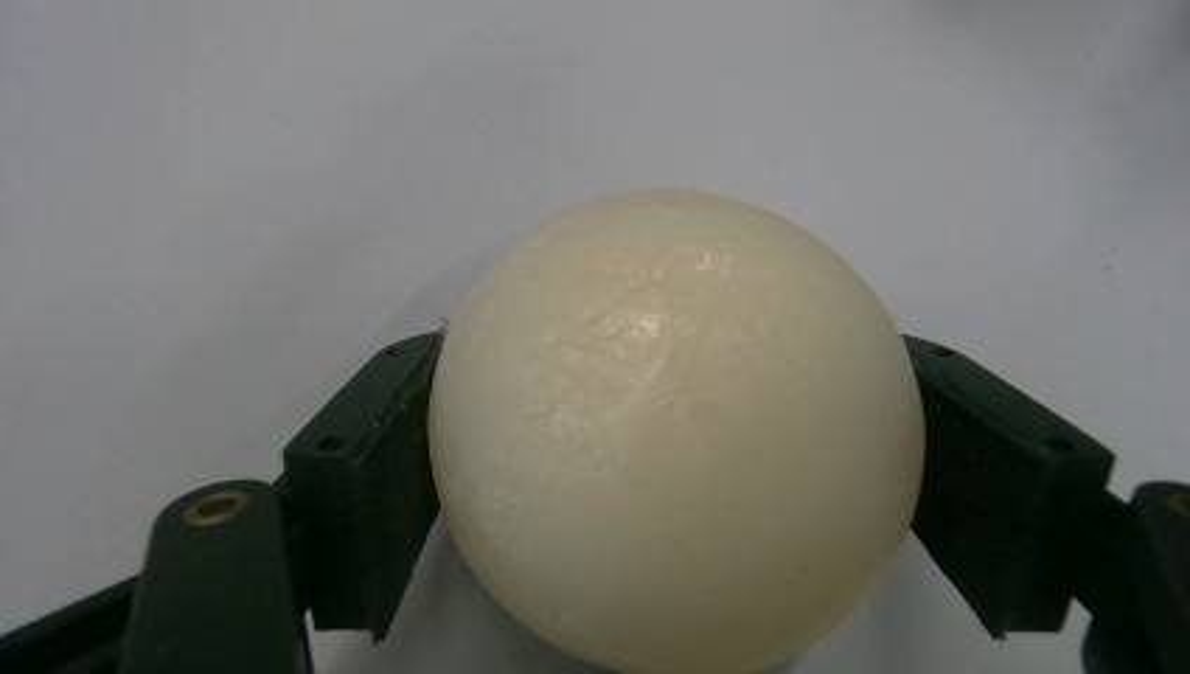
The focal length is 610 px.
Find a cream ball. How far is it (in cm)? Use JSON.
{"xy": [680, 431], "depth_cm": 6.5}
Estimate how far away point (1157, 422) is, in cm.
11.1
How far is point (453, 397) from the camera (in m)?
0.074
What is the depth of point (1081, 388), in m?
0.113
